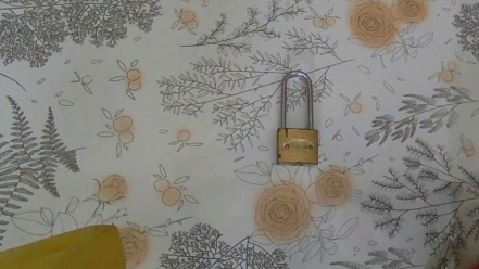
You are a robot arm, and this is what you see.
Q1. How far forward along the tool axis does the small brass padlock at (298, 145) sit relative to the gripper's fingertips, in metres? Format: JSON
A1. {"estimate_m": 0.187}

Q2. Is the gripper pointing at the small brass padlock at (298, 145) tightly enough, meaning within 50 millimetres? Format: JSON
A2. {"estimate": false}

